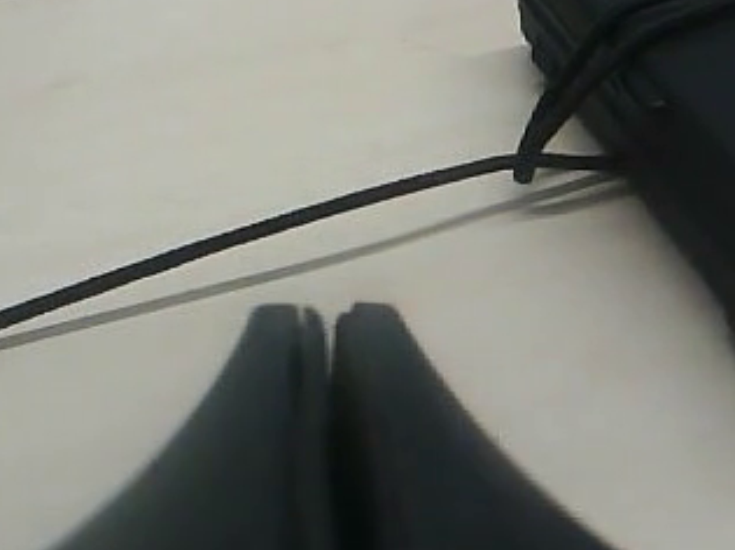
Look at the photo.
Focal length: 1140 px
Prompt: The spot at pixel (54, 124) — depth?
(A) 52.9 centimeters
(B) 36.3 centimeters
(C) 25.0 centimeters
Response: A

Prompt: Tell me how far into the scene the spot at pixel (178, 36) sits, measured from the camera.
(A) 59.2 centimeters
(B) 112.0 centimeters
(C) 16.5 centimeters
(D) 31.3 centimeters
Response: A

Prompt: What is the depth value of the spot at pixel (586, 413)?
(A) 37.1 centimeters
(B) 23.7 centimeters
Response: A

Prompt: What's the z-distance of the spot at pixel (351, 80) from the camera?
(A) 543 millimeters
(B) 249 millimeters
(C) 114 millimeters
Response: A

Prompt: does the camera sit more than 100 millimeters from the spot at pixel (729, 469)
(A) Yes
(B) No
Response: A

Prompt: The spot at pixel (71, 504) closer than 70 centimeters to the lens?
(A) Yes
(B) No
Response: A

